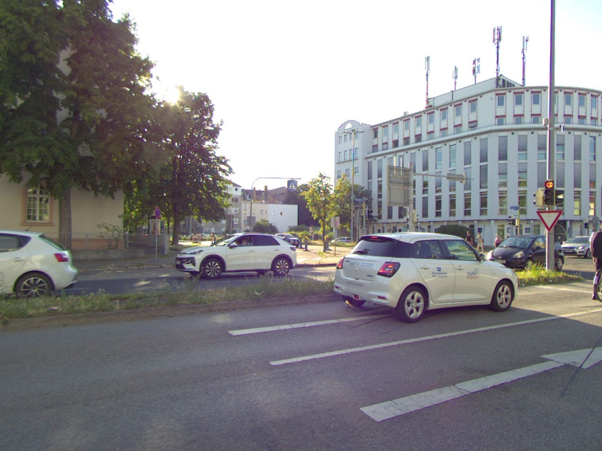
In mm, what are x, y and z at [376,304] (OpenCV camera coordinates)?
(1486, 1494, 7714)

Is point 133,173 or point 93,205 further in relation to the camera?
point 93,205

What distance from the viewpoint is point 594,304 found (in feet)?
26.9

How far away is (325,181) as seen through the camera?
54434 mm

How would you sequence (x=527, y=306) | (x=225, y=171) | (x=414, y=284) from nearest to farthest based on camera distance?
(x=414, y=284) → (x=527, y=306) → (x=225, y=171)

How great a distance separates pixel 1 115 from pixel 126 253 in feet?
27.9

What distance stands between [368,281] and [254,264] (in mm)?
7494

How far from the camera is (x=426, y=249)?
7276 mm

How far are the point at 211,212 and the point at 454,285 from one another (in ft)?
116

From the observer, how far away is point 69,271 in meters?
7.89

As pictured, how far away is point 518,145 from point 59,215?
5480 centimetres

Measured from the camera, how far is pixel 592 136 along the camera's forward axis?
54313mm

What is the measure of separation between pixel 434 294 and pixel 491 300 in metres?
1.69

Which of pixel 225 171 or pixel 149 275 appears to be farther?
pixel 225 171

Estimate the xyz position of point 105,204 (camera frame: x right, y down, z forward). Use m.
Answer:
(-11.81, -1.19, 23.39)

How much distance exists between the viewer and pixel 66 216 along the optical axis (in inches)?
785

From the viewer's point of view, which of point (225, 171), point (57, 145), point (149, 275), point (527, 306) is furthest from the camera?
point (225, 171)

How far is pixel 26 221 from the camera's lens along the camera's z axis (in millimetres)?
21383

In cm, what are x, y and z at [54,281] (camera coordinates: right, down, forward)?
(-495, 108, 778)

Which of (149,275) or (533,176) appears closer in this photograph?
(149,275)

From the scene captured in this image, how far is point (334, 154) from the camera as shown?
258ft

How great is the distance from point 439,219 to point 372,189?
14164mm

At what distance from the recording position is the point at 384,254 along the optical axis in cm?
670
